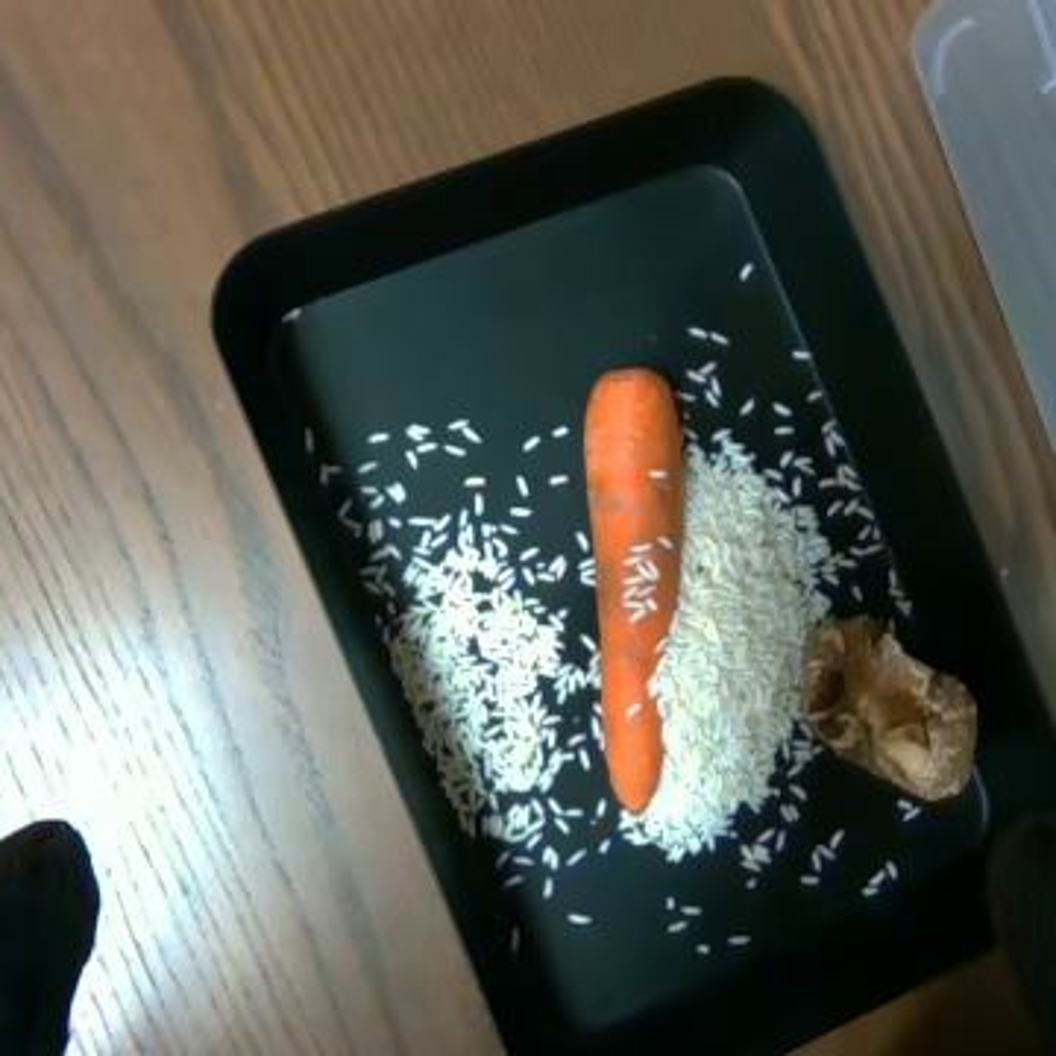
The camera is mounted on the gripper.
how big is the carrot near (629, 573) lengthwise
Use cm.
Probably 13.6 cm.
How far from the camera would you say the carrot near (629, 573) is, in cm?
Its depth is about 28.7 cm.
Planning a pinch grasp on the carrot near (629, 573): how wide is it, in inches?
About 0.9 in across.
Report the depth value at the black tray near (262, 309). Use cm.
I'd estimate 28.9 cm.
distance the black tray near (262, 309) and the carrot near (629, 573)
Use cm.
Around 13.7 cm.
